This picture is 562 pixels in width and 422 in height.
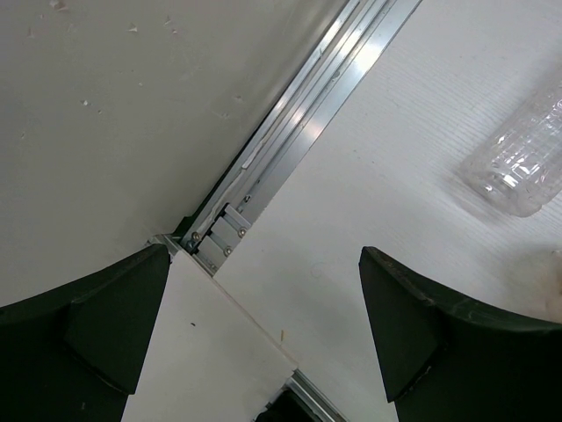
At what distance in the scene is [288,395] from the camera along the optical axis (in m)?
0.360

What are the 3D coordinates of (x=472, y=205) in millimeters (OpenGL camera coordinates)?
(175, 8, -302)

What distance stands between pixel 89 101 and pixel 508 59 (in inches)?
13.32

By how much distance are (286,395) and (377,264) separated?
295 mm

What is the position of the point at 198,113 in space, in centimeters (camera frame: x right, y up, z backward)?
(-7.3, 9.7, -33.2)

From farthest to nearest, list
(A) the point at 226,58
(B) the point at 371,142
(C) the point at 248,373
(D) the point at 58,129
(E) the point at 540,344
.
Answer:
(C) the point at 248,373, (B) the point at 371,142, (A) the point at 226,58, (D) the point at 58,129, (E) the point at 540,344

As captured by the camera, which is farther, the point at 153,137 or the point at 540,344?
the point at 153,137

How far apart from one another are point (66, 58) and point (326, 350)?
0.326 m

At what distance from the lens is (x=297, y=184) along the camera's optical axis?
1.192 ft

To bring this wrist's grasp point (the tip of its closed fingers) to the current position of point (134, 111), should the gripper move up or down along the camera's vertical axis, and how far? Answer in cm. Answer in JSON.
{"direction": "up", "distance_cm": 9.9}

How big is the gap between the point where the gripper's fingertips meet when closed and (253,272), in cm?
23.5

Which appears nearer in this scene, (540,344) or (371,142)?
(540,344)

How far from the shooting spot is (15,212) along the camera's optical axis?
0.840ft

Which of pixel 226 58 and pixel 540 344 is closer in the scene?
pixel 540 344

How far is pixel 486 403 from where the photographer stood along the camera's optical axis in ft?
0.207

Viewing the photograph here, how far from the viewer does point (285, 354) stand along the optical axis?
1.188 ft

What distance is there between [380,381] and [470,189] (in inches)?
7.80

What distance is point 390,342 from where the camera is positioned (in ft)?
0.357

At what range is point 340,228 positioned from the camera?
345 millimetres

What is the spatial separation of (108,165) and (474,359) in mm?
299

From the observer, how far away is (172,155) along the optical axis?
0.346 metres

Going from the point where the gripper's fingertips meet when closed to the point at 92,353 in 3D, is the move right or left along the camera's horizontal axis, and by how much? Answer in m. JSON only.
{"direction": "left", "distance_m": 0.044}

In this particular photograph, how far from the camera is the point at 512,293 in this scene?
0.954 ft

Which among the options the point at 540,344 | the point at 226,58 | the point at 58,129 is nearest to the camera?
the point at 540,344

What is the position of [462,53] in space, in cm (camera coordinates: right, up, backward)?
(16.8, 14.4, -30.5)

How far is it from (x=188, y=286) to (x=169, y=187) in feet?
0.380

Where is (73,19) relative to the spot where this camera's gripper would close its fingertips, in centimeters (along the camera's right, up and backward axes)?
(-10.9, 12.8, -4.5)
